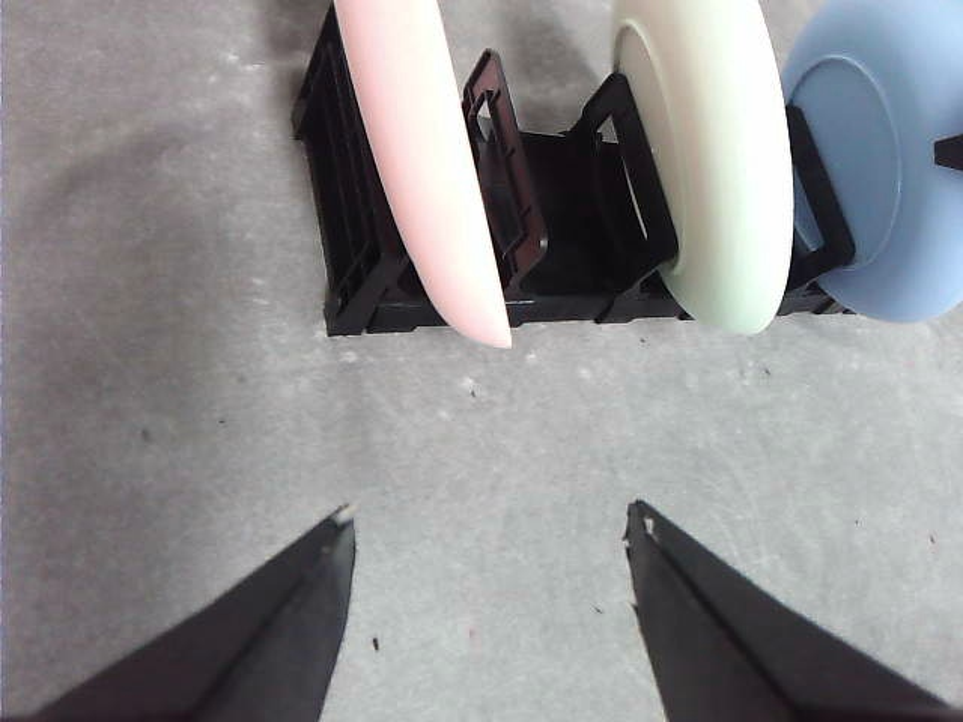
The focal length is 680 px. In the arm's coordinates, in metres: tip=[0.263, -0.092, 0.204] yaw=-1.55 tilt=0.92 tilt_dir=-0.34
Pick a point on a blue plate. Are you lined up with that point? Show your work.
Blue plate: at (874, 71)
Where the gripper would land if it went straight down: (301, 635)
Error right in the image ≈ 0.219 m
Error up in the image ≈ 0.255 m
Image right, in the arm's axes = (cos(yaw), sin(yaw)) = (cos(-1.55), sin(-1.55)) = (0.021, -1.000)
Image up, in the arm's axes = (-sin(yaw), cos(yaw)) = (1.000, 0.021)
Move = error right × image right + error up × image up = 0.219 × (0.021, -1.000) + 0.255 × (1.000, 0.021) = (0.260, -0.214) m
Goal = tip + move = (0.263, -0.092) + (0.260, -0.214) = (0.523, -0.306) m
Distance to move = √(0.260² + (-0.214)²) = 0.337 m
Lined up (within 0.02 m)? 0.337 ≥ 0.02, so no
